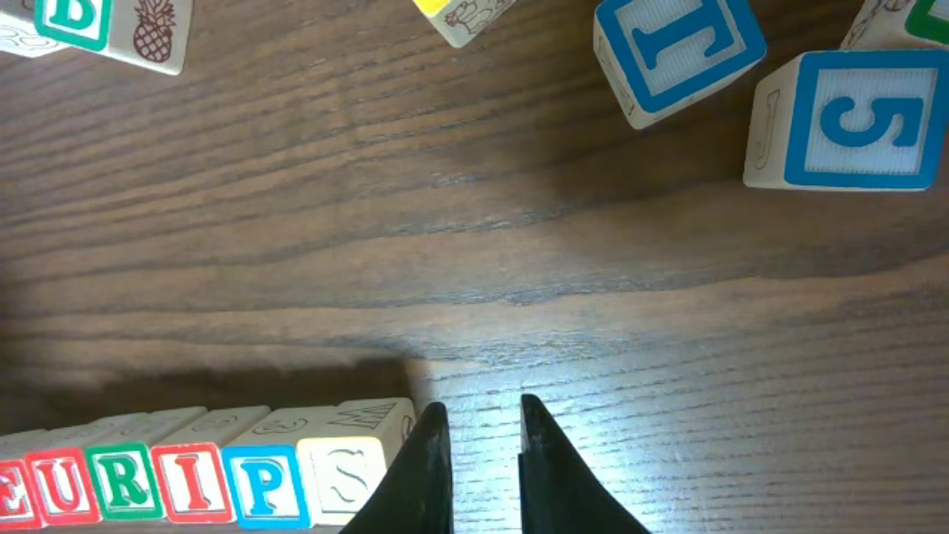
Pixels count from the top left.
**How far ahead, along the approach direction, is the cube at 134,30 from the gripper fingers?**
around 102 mm

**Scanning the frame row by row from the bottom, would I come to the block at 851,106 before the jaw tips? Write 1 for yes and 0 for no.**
0

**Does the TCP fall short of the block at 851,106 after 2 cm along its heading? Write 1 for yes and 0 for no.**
1

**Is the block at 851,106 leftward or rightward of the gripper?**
right

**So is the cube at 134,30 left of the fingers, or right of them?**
left

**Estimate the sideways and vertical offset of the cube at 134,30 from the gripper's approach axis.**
111 mm left and 76 mm up

